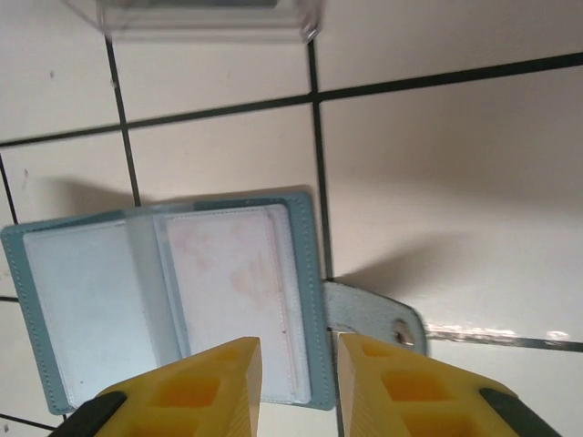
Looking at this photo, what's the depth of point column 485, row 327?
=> 14.1 cm
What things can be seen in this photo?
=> An open wallet or card holder with a snap strap, part of a clear plastic object, pale tiles with dark lines, and two gripper fingers.
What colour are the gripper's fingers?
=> Yellow with dark tips
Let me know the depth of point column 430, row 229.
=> 14.0 cm
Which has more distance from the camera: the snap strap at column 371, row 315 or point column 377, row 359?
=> the snap strap at column 371, row 315
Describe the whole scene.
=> A blue-grey wallet or card holder lies open on a pale tiled surface with dark lines between the tiles. A strap with a round metal snap sticks out from its right side, and part of a clear plastic object shows at the top. The two fingers of a gripper reach in from the bottom edge.
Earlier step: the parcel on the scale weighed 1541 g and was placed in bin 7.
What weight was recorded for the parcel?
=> 1541 g
